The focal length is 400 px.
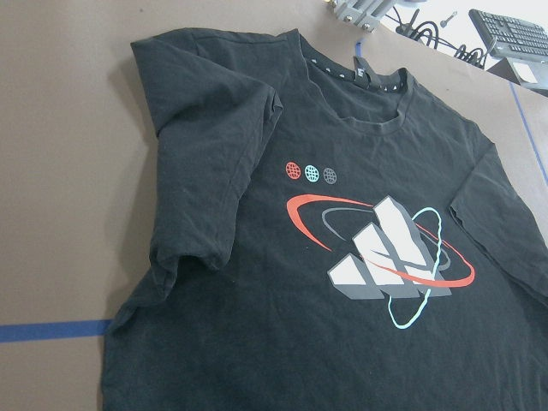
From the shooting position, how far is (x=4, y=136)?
27.5 centimetres

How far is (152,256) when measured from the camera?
267 millimetres

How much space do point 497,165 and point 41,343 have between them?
595 mm

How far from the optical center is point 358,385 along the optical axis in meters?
0.341

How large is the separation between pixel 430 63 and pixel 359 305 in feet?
1.405

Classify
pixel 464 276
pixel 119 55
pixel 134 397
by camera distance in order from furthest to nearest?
pixel 464 276, pixel 119 55, pixel 134 397

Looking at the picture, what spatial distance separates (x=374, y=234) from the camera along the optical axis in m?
0.419

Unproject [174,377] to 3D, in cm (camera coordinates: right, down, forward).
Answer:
(-6.8, 11.5, 27.0)

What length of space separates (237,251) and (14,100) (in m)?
0.199

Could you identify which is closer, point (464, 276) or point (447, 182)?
point (464, 276)

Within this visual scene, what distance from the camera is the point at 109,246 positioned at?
284 mm

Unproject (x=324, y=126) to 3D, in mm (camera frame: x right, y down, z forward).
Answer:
(56, -90, 439)

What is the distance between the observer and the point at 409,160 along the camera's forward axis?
496 millimetres

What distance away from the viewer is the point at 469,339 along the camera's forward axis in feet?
1.418

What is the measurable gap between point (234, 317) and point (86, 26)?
274 millimetres

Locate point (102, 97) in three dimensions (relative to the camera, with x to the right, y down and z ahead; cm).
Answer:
(-14.0, -9.0, 32.4)

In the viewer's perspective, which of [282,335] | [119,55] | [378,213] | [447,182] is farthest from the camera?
[447,182]

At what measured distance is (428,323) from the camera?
41.0 centimetres

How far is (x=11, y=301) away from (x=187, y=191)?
0.427 ft

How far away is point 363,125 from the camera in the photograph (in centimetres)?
46.7

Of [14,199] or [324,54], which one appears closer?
[14,199]

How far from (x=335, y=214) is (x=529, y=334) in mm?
305

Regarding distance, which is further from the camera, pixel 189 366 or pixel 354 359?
pixel 354 359
